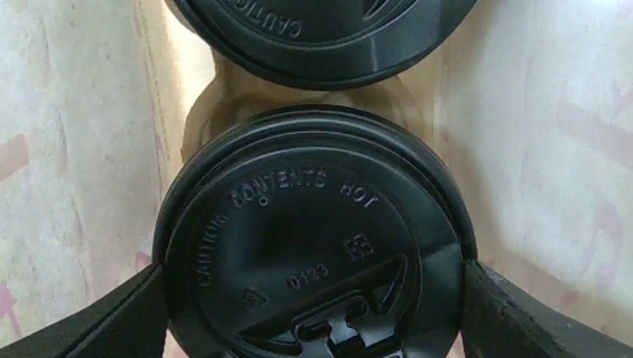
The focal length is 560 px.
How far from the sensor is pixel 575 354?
8.5 cm

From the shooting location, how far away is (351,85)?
0.458ft

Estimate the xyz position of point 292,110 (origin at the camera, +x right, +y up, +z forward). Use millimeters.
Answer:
(-6, 17, 141)

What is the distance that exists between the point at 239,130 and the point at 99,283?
0.06m

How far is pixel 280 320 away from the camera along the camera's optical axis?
146mm

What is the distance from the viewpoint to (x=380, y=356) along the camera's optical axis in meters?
0.15

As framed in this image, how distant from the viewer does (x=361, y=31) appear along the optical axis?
13.6cm

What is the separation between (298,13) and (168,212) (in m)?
0.06

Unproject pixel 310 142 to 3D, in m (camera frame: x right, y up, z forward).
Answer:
(-0.002, 0.009, 0.136)

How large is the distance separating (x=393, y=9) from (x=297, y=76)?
0.091 ft

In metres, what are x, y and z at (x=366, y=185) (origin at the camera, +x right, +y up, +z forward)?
(0.012, -0.002, 0.138)

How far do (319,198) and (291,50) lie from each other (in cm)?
3.6

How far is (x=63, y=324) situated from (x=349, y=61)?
8.5 centimetres

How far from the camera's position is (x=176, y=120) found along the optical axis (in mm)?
195

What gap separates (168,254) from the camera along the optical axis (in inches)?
5.53

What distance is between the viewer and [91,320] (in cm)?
10.1

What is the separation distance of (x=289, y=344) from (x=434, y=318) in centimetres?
3.8

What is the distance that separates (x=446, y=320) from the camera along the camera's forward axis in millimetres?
142
